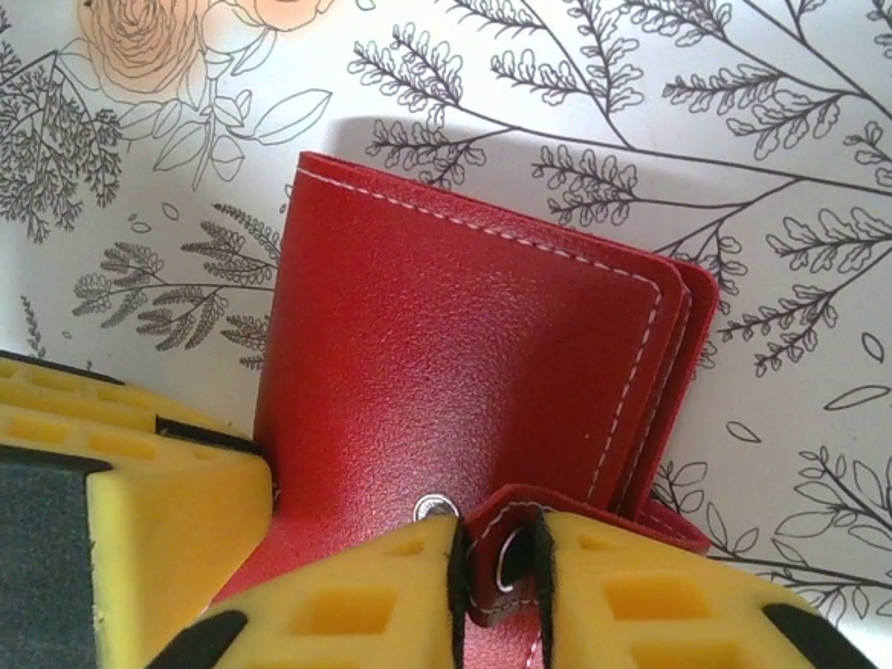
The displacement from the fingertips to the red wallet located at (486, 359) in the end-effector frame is 0.2 cm to the left, 2.4 cm up and 1.6 cm forward.
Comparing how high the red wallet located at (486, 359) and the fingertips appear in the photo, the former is higher.
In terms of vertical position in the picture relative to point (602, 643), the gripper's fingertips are further up.
